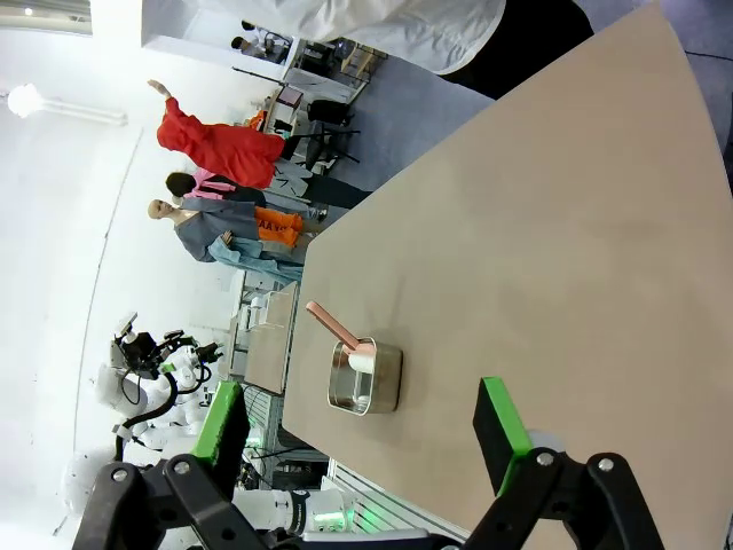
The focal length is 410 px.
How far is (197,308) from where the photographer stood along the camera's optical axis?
4604 millimetres

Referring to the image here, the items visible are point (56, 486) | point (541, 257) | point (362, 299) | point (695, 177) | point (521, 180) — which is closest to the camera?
point (695, 177)

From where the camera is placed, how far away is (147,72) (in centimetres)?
372.2

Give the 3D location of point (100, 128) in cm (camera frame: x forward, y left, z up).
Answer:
(424.1, 338.3, 193.4)

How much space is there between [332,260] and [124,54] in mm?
4176

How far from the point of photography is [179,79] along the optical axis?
12.733 feet

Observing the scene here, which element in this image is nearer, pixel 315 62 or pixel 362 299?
pixel 362 299

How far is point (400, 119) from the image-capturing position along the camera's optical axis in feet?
9.747

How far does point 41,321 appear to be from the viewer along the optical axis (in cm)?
372.3

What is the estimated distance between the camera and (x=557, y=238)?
1.390 ft

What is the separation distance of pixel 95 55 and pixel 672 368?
16.914ft

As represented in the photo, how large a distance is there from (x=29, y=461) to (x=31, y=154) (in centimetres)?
373.3

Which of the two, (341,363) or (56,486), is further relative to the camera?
(56,486)

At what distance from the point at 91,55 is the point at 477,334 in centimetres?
498.4

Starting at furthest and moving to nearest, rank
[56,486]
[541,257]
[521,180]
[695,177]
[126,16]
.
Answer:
[56,486]
[126,16]
[521,180]
[541,257]
[695,177]

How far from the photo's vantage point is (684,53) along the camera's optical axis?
0.283 meters

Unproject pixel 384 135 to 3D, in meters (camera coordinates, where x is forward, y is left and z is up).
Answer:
(3.207, -0.131, 1.175)

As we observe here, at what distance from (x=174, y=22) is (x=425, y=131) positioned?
3.395 meters

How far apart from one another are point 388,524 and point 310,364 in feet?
1.475

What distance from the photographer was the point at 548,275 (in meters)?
0.427

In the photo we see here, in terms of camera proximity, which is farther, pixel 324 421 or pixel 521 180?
pixel 324 421

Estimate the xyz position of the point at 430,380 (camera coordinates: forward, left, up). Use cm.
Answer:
(58.5, -9.0, -14.3)

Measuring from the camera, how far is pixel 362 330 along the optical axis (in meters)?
0.829
